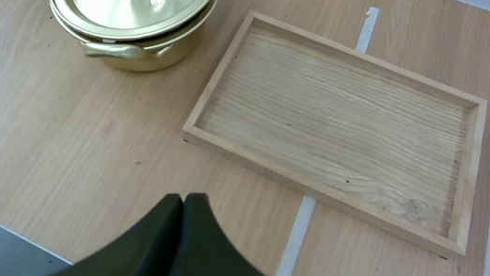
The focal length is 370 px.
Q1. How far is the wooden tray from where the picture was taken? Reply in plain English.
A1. Depth: 35.5 cm.

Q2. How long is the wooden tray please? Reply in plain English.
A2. It's 25.9 cm long.

